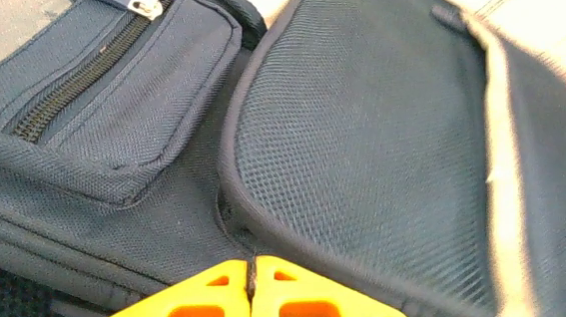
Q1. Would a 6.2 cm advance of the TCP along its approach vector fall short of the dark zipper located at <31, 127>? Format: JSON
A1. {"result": false}

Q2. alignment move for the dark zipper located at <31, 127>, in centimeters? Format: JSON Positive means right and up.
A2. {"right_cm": -6.5, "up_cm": 2.3}

